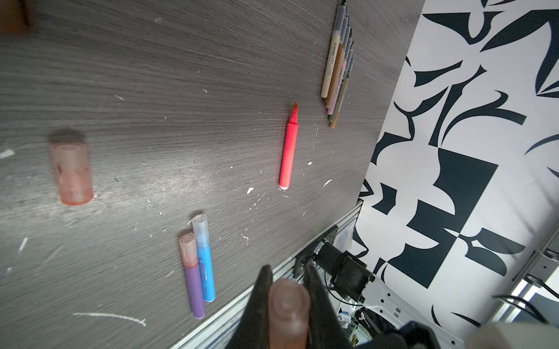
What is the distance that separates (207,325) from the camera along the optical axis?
0.295 metres

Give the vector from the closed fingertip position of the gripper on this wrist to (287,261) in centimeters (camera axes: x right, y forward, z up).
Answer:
(0.7, 33.5, -14.2)

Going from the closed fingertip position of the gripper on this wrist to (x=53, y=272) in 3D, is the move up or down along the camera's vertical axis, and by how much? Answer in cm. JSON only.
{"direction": "down", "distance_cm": 2.0}

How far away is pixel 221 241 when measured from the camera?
25.5 centimetres

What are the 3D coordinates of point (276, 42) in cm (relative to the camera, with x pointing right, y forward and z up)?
(-0.9, 21.1, 12.8)

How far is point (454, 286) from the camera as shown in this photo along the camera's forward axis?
0.598 m

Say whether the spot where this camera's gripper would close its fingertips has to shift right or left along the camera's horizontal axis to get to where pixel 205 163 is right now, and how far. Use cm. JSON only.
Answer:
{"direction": "left", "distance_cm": 8.0}

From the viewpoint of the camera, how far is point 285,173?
28.8 cm

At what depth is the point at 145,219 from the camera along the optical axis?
174 millimetres

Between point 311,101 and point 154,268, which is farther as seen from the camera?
point 311,101

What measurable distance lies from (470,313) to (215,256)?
2.568 ft

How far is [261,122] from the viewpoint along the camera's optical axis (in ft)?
0.774

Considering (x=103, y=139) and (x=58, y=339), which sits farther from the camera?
(x=58, y=339)

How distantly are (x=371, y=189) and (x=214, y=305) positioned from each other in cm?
61.9

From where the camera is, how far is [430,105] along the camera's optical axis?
581 millimetres

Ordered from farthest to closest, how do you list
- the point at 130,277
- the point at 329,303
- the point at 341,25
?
the point at 341,25 > the point at 130,277 > the point at 329,303

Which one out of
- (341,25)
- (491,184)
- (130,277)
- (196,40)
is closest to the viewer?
(196,40)

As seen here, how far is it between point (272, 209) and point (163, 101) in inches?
8.47

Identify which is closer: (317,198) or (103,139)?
(103,139)

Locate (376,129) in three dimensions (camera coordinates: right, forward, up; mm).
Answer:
(277, 585, 107)

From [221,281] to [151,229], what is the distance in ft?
0.480

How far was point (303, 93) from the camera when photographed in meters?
0.275

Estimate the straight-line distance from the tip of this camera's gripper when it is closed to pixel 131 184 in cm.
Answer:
14.2

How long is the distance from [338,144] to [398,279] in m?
0.589

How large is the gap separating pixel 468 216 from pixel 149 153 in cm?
76.0

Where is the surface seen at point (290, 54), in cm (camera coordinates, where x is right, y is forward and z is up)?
(0.8, 23.2, 12.6)

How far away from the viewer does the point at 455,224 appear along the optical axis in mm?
577
